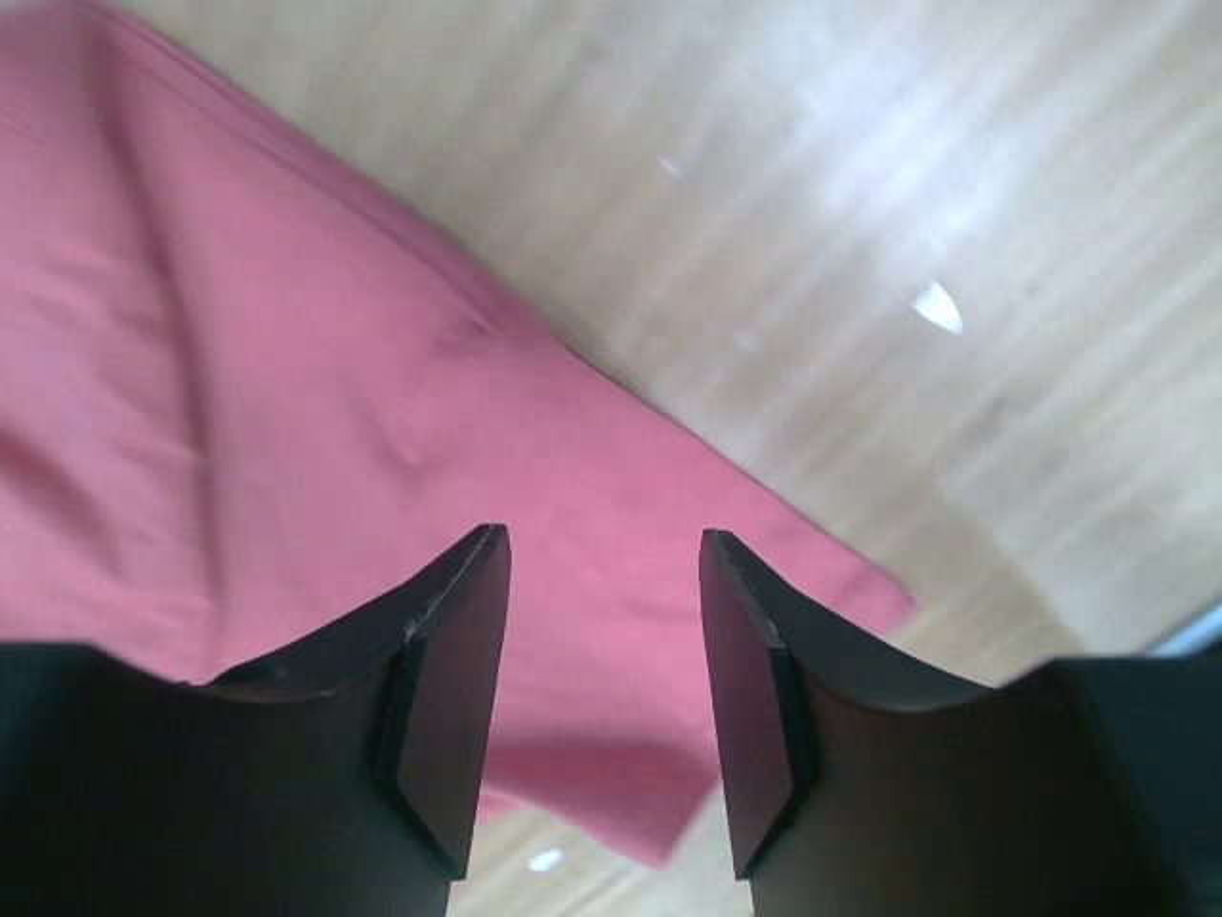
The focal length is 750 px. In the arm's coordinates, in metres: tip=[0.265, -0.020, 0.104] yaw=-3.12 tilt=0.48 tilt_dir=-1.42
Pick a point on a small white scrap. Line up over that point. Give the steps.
Small white scrap: at (936, 306)
Where the gripper would land: (626, 401)
Offset right in the picture ~ 0.092 m
Offset up in the picture ~ 0.030 m
Picture right, in the arm's axes = (cos(yaw), sin(yaw)) = (cos(-3.12), sin(-3.12)) = (-1.000, -0.022)
Picture up, in the arm's axes = (-sin(yaw), cos(yaw)) = (0.022, -1.000)
Move = offset right * picture right + offset up * picture up = 0.092 * (-1.000, -0.022) + 0.030 * (0.022, -1.000) = (-0.091, -0.032) m
Goal = tip + move = (0.265, -0.020) + (-0.091, -0.032) = (0.174, -0.052) m
Distance to move = sqrt((-0.091)**2 + (-0.032)**2) = 0.096 m
Lined up already (within 0.02 m)? 0.096 >= 0.02, so no
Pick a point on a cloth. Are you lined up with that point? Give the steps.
Cloth: at (273, 392)
Where the gripper would land: (626, 401)
Offset right in the picture ~ -0.112 m
Offset up in the picture ~ 0.000 m
Picture right, in the arm's axes = (cos(yaw), sin(yaw)) = (cos(-3.12), sin(-3.12)) = (-1.000, -0.022)
Picture up, in the arm's axes = (-sin(yaw), cos(yaw)) = (0.022, -1.000)
Move = offset right * picture right + offset up * picture up = -0.112 * (-1.000, -0.022) + 0.000 * (0.022, -1.000) = (0.112, 0.002) m
Goal = tip + move = (0.265, -0.020) + (0.112, 0.002) = (0.377, -0.018) m
Distance to move = sqrt(0.112**2 + 0.002**2) = 0.112 m
Lined up (within 0.02 m)? 0.112 >= 0.02, so no
